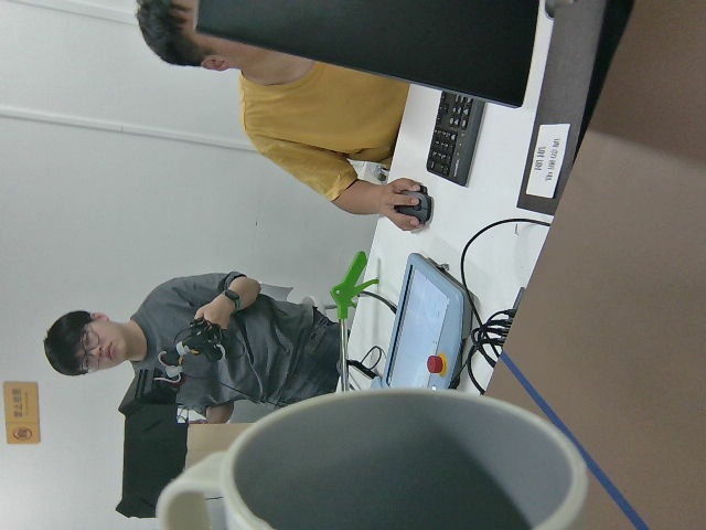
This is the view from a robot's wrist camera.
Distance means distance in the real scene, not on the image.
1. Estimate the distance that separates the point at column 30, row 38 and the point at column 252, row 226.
about 44.3 inches
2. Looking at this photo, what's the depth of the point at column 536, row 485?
about 5.5 inches
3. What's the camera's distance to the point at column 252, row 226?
about 96.3 inches
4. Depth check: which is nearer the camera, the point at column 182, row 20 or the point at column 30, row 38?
the point at column 182, row 20
